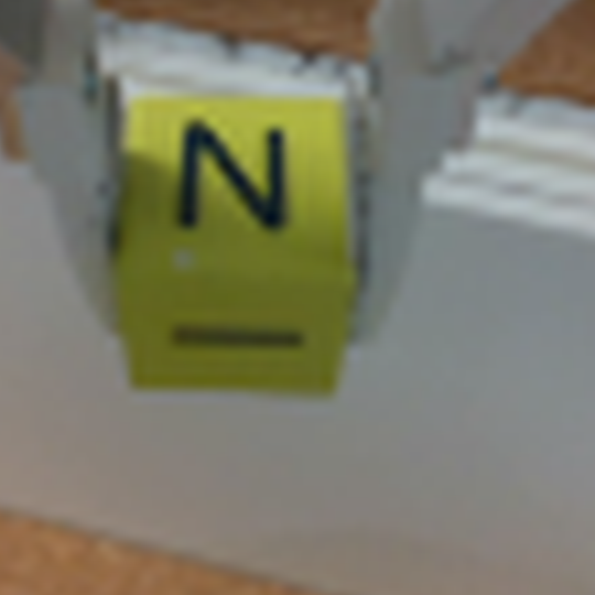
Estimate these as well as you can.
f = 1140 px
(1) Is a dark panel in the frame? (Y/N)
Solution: N.
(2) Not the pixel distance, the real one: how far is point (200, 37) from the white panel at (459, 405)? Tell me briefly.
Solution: Point (200, 37) and the white panel at (459, 405) sit about 6.3 inches from each other.
